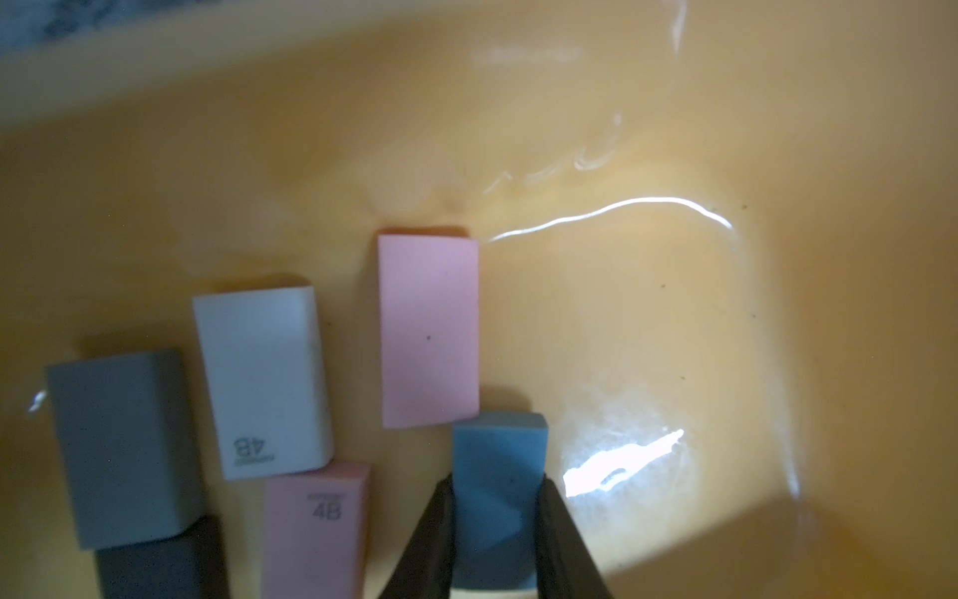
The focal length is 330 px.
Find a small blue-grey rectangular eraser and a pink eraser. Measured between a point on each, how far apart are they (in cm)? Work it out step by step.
Small blue-grey rectangular eraser: pixel (121, 408), depth ≈ 7.7 cm
Pink eraser: pixel (427, 267), depth ≈ 7.6 cm
Difference across the image ≈ 7.7 cm
Depth difference = 7.7 − 7.6 = 0.1 cm
Total distance = √(difference across the image² + depth difference²) = √(7.7² + 0.1²) = 7.7 cm
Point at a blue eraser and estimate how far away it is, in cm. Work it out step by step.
Location: (500, 442)
Edges: (455, 500), (535, 500)
Apparent size = 535 − 455 = 80 px
Actual size ≈ 2.0 cm
Depth = focal length × actual size / apparent size = 330 × 2.0 / 80 = 8.2 cm
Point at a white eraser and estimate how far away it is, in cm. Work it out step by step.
Location: (261, 346)
Edges: (252, 291), (276, 474)
Apparent size = √((276 − 252)² + (474 − 291)²) = 185 px
Actual size ≈ 4.1 cm
Depth = focal length × actual size / apparent size = 330 × 4.1 / 185 = 7.3 cm
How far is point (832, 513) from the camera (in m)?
0.098
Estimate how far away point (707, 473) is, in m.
0.097
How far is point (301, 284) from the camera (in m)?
0.087
